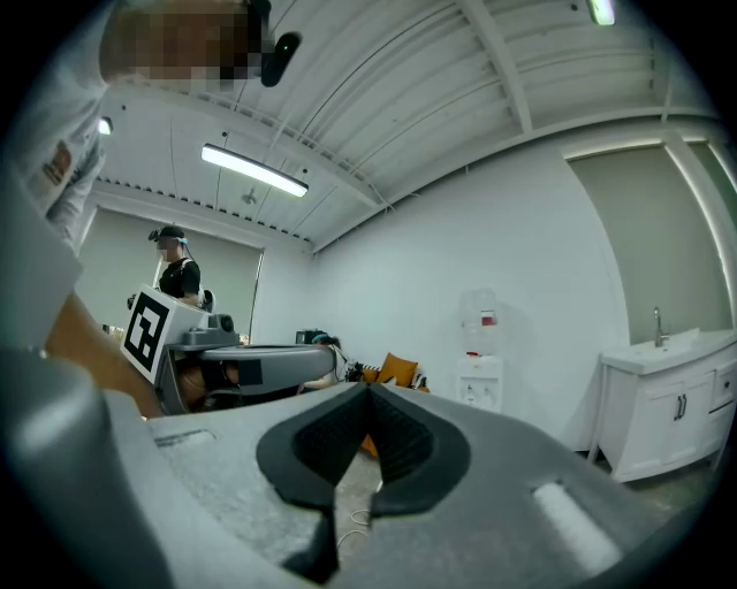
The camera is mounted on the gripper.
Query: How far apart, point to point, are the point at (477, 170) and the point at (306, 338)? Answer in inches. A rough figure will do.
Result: approx 126 inches
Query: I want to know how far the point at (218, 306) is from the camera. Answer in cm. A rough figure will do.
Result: Roughly 242 centimeters from the viewpoint.
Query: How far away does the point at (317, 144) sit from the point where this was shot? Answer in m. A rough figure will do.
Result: Somewhere near 1.53 meters.
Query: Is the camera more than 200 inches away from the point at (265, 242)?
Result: No.
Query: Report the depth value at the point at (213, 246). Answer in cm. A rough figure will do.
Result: It's roughly 243 centimeters from the lens.
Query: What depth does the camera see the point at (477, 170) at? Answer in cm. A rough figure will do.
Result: Roughly 150 centimeters.
